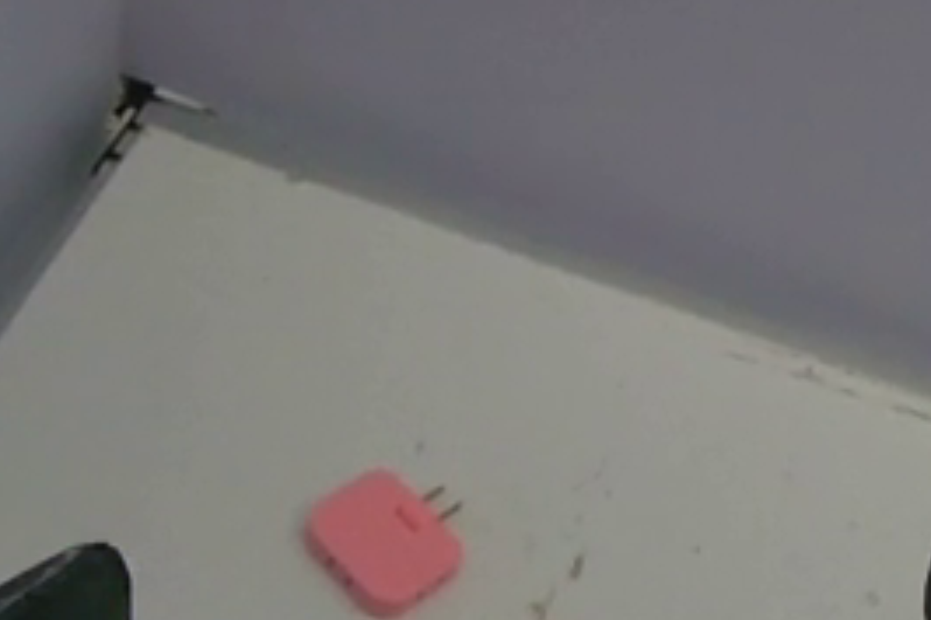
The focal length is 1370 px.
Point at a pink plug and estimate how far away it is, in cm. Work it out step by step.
Location: (379, 530)
Edges: (350, 485), (435, 587)
Apparent size = √((435 − 350)² + (587 − 485)²) = 133 px
Physical size ≈ 6.5 cm
Distance from the camera = focal length × physical size ÷ apparent size = 1370 × 6.5 ÷ 133 = 67.0 cm
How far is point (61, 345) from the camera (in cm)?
68.0
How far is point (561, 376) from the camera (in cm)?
76.4
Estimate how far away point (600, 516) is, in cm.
70.7
